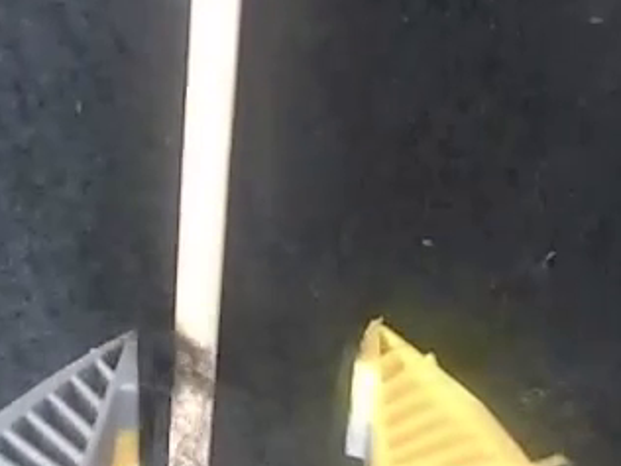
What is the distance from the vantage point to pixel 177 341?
0.133 m

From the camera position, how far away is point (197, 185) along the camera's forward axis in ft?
0.412

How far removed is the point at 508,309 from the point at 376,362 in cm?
2.1

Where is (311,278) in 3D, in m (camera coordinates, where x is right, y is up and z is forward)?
(0.000, -0.007, 0.129)

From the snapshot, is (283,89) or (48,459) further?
(283,89)

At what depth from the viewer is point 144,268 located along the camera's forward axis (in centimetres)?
12.9

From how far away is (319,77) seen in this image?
0.396 ft

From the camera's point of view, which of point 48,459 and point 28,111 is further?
point 28,111

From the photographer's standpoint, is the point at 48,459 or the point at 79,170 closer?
the point at 48,459

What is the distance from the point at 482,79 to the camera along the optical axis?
0.120 meters

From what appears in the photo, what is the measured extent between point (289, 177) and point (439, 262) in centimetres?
2.4

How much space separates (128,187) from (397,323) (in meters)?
0.043

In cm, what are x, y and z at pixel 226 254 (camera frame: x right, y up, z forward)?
(-1.2, -0.3, 12.9)

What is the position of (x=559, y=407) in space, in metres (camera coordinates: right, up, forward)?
(0.036, -0.025, 0.133)

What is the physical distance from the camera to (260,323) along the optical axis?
0.432 feet

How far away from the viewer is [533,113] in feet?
0.397

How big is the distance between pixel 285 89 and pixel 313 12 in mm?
11

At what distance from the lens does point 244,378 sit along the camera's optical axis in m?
0.134

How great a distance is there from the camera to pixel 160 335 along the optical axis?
0.435 ft

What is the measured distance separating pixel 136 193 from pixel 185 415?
0.036 m
